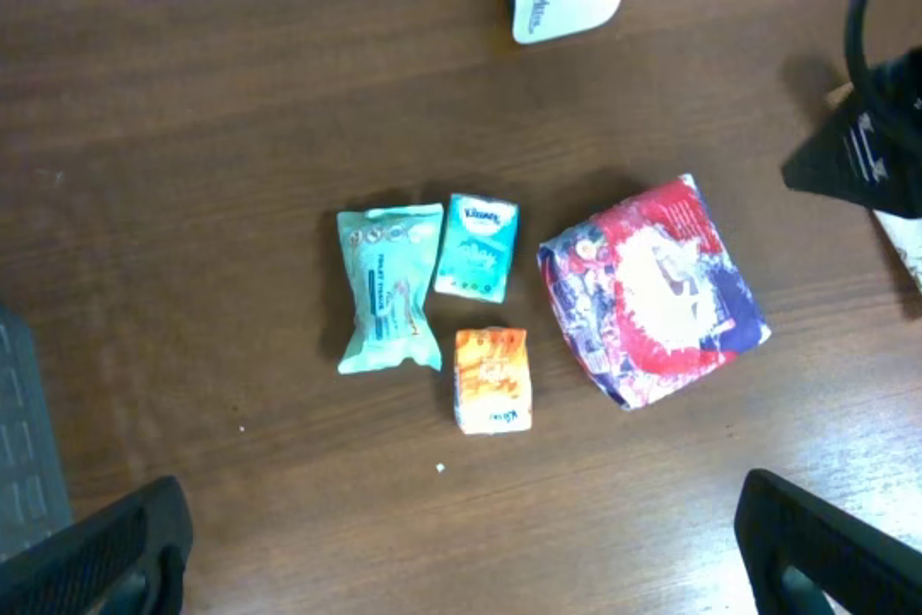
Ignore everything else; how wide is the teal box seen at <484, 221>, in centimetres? Probably around 5.2 cm.
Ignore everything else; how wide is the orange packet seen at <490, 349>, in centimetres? Probably around 5.3 cm.
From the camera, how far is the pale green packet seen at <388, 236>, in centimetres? I'd say 39.6 cm.
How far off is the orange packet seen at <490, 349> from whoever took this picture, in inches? Its depth is about 16.0 in.
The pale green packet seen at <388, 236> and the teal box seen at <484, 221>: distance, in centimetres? Around 7.2 cm.
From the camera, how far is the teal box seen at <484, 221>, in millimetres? I'd estimate 413 mm.
